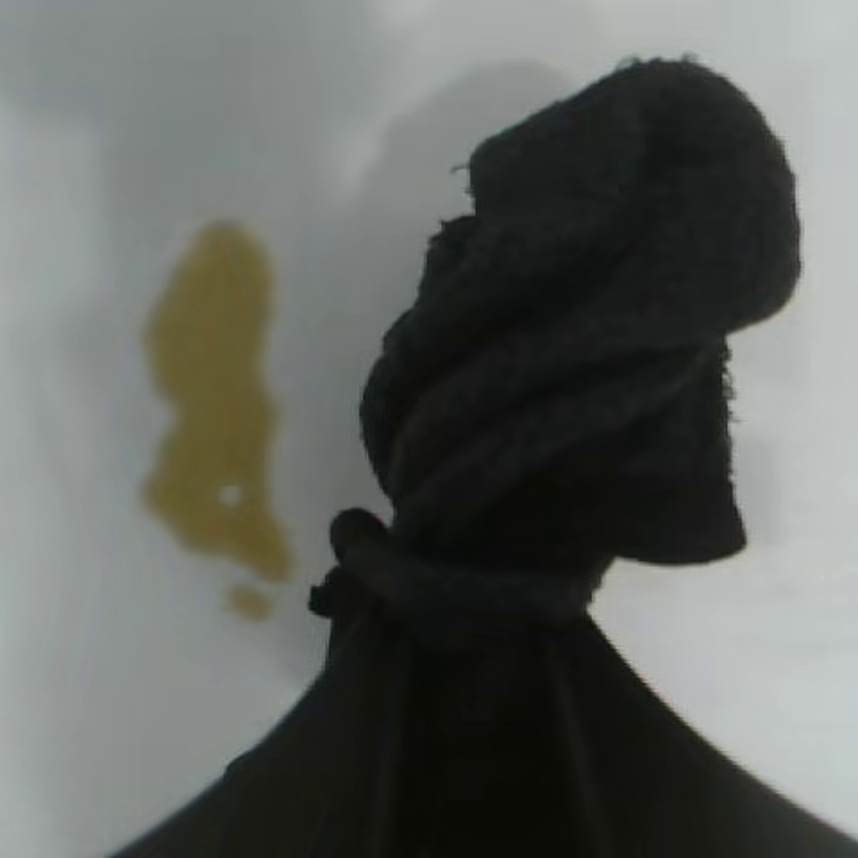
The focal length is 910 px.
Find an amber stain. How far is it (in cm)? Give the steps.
Pixel: (206, 490)
Opposite edges: (198, 232), (219, 555)
Size in pixels = sqrt((219 - 198)**2 + (555 - 232)**2) = 324 px
Physical size ~ 7.5 cm
Distance = focal length * physical size / size in pixels = 910 * 7.5 / 324 = 21.1 cm
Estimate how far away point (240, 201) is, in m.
0.207
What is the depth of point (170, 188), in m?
0.210
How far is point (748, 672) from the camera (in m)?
0.189
